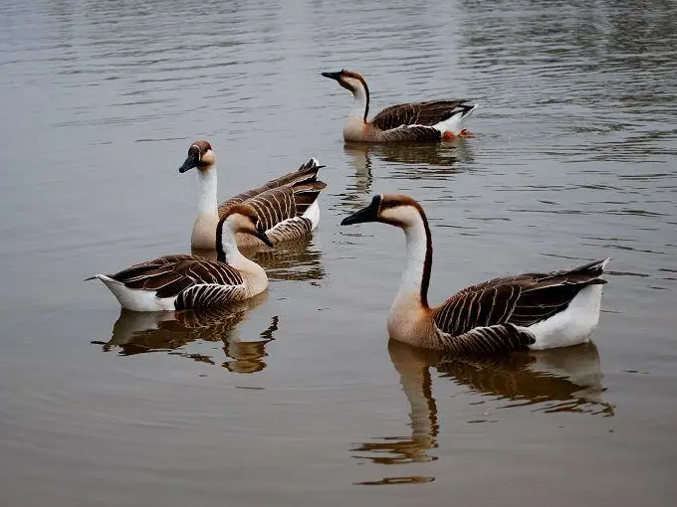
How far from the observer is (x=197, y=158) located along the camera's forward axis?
13873mm

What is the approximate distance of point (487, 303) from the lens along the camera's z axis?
31.1 ft

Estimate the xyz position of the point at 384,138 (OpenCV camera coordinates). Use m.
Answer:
(0.83, -2.06, 20.20)

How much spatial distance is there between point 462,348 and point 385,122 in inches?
431

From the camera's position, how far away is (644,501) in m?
6.81

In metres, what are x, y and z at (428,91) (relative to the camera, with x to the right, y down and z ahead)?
(1.88, -3.37, 23.49)

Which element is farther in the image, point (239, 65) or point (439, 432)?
point (239, 65)

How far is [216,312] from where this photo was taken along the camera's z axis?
1146 cm

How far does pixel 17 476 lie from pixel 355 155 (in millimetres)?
12479

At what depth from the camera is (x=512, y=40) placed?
95.9 feet

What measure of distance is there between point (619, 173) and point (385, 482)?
943 centimetres

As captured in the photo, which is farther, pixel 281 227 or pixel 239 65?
pixel 239 65

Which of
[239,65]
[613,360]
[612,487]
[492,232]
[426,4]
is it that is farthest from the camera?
[426,4]

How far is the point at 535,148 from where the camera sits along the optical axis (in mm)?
17758

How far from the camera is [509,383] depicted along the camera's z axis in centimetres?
903

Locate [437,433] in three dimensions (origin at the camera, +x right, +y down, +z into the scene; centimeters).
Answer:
(71, 129, 806)

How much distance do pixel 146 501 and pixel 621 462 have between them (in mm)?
3075

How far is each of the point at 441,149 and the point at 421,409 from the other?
11116mm

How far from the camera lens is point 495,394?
8.79m

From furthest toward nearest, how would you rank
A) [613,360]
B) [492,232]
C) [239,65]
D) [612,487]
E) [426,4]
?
[426,4] → [239,65] → [492,232] → [613,360] → [612,487]

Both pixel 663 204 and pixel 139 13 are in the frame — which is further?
pixel 139 13

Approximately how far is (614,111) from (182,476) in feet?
46.8

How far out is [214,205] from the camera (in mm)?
14075
